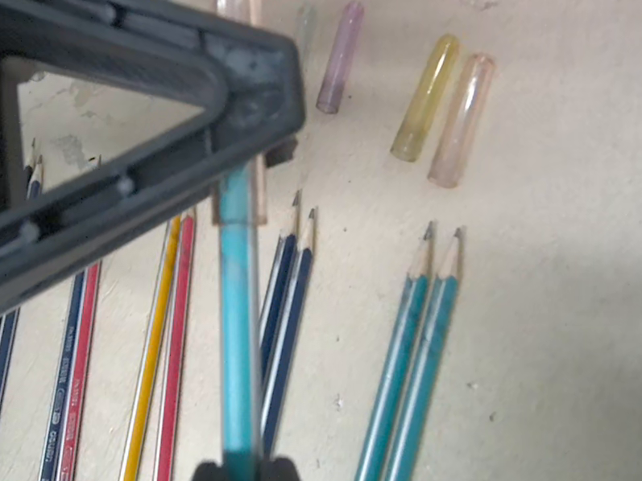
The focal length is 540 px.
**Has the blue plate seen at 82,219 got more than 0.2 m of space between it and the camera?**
I can't find the blue plate in this picture.

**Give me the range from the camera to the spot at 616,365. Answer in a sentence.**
I'd estimate 0.174 m.

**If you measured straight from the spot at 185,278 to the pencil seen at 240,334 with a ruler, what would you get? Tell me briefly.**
Roughly 0.139 m in a straight line.

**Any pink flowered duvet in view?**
No.

